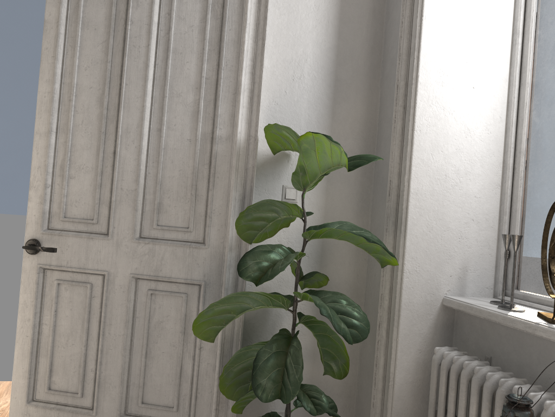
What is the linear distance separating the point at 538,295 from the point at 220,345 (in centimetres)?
138

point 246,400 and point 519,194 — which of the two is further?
point 519,194

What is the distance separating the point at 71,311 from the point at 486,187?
2.06 metres

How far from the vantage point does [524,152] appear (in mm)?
2113

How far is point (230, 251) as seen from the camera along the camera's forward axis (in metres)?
2.24

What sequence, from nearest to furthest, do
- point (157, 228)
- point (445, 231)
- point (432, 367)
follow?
point (432, 367) < point (445, 231) < point (157, 228)

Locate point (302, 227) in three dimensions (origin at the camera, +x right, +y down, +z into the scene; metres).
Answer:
(0.12, 0.07, 2.33)

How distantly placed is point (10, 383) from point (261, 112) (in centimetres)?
251

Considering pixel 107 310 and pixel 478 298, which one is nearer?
pixel 478 298

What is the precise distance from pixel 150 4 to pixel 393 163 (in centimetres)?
140

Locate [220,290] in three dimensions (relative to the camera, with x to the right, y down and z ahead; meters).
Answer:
(-0.26, 0.36, 2.23)

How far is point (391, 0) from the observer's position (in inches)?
94.2

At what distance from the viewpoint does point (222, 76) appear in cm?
227

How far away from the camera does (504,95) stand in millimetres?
2184

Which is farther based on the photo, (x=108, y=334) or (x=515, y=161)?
(x=108, y=334)

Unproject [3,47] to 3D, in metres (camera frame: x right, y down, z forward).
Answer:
(-20.69, -12.45, 36.30)

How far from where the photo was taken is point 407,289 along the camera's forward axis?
2067 millimetres

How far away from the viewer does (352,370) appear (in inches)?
94.4

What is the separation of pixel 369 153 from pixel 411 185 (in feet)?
1.34

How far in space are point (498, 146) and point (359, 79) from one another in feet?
2.40

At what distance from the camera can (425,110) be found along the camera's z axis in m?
2.08

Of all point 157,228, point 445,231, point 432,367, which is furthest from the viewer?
point 157,228

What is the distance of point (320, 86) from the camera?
235 centimetres
